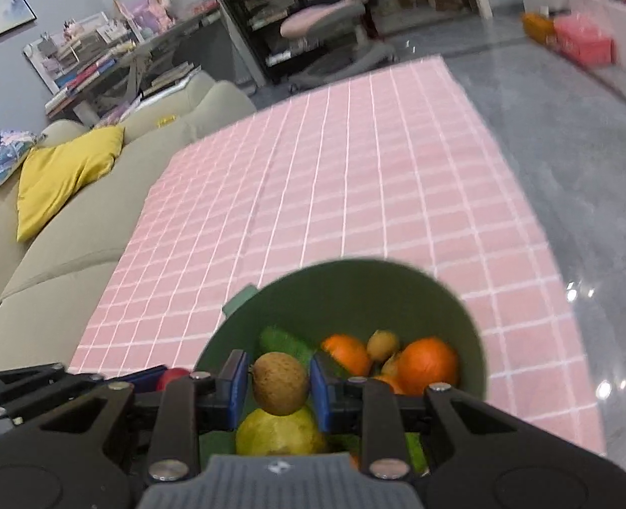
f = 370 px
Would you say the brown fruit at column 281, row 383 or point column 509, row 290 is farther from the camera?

point column 509, row 290

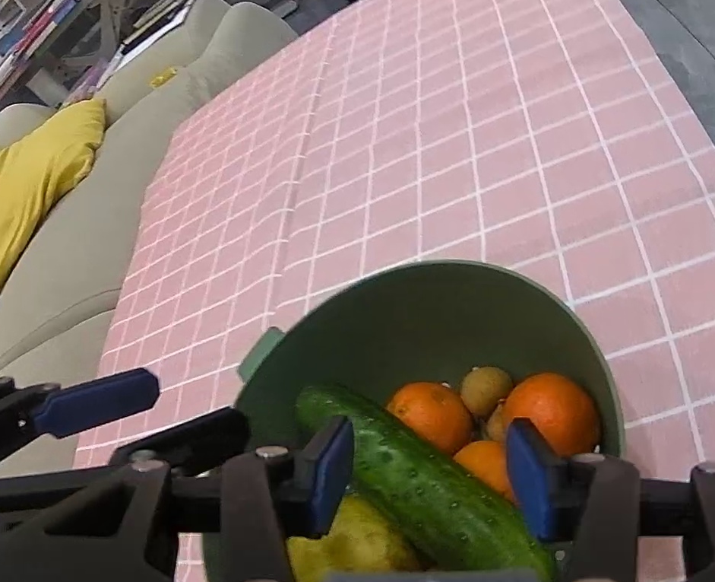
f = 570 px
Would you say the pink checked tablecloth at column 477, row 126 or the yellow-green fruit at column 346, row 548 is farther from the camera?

pink checked tablecloth

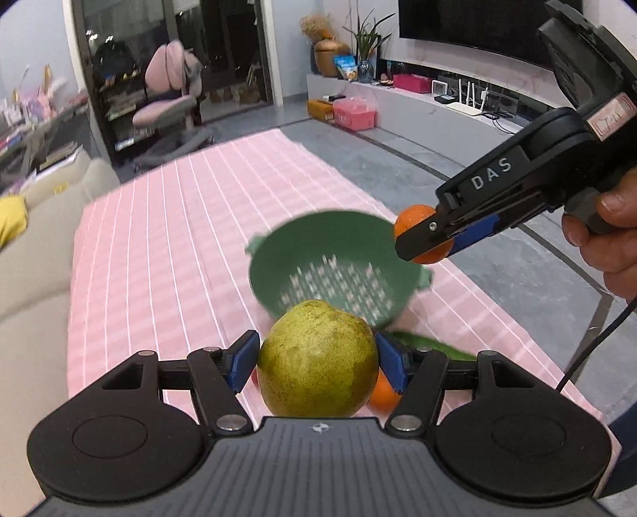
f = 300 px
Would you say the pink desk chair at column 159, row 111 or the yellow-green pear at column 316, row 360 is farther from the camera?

pink desk chair

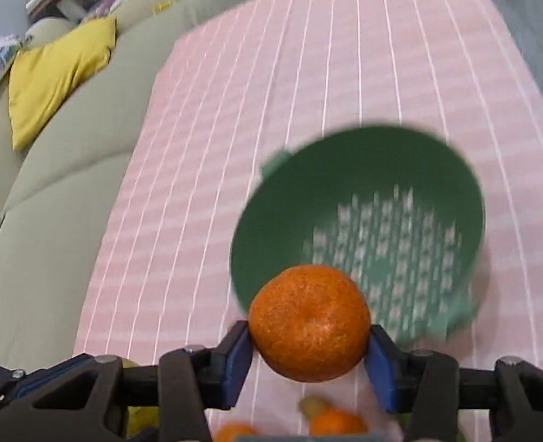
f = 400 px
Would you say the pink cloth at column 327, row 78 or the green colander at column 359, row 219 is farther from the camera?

pink cloth

